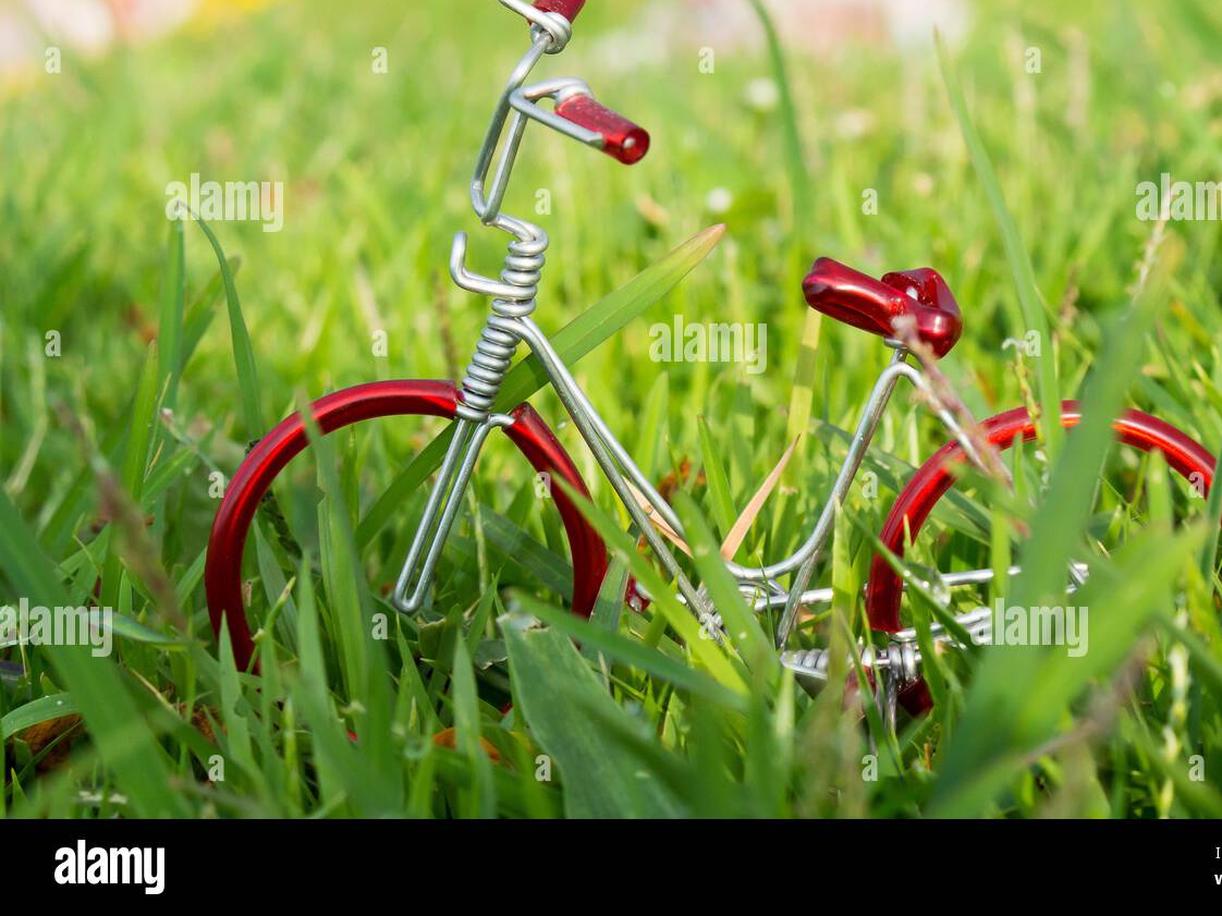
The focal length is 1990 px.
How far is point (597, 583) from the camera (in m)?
0.25
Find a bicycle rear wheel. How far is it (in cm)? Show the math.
Pixel: (1027, 431)
Opposite edges: (871, 562), (1213, 460)
Size in the image = sqrt((1213 - 871)**2 + (562 - 460)**2) = 357 px
True size ~ 4.3 cm
Depth = focal length * true size / size in the image = 1990 * 4.3 / 357 = 24.0 cm
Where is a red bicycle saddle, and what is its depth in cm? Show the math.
Pixel: (887, 302)
Opposite edges: (802, 280), (963, 321)
Size in the image = sqrt((963 - 802)**2 + (321 - 280)**2) = 166 px
True size ~ 2.0 cm
Depth = focal length * true size / size in the image = 1990 * 2.0 / 166 = 24.0 cm
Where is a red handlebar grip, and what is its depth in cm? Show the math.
Pixel: (609, 127)
Opposite edges: (565, 100), (646, 153)
Size in the image = sqrt((646 - 565)**2 + (153 - 100)**2) = 97 px
True size ~ 1.1 cm
Depth = focal length * true size / size in the image = 1990 * 1.1 / 97 = 22.6 cm
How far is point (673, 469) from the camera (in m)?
0.28
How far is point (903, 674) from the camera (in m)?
0.24
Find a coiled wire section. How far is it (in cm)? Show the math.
Pixel: (499, 322)
Opposite edges: (471, 420), (537, 227)
Size in the image = sqrt((537 - 471)**2 + (420 - 227)**2) = 204 px
True size ~ 2.5 cm
Depth = focal length * true size / size in the image = 1990 * 2.5 / 204 = 24.4 cm
